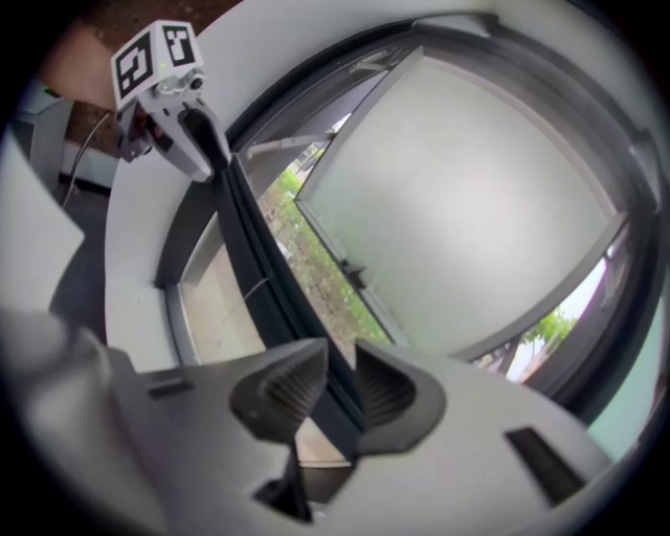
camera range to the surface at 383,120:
400 millimeters
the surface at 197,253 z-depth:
538 millimeters
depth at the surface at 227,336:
665 millimeters
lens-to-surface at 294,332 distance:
203 millimeters
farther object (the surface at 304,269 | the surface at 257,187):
the surface at 304,269
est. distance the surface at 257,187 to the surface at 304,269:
1238 millimeters
